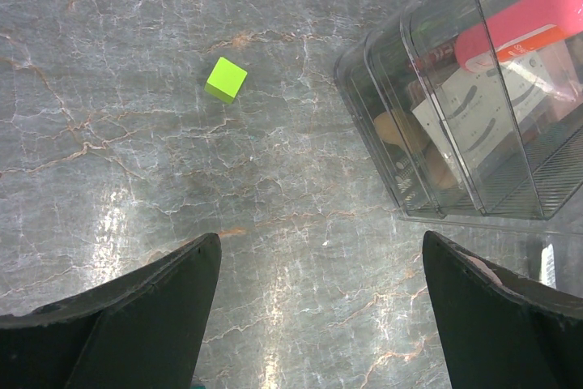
(1) To keep the pink bottle at (534, 23) from colliding with the lime green square at (227, 77), which sideways direction in the image should it not be moved, right or left?
Solution: left
(2) If this picture were projected onto a screen, which side would the pink bottle at (534, 23) be on for the audience in front: left or right?
Solution: right
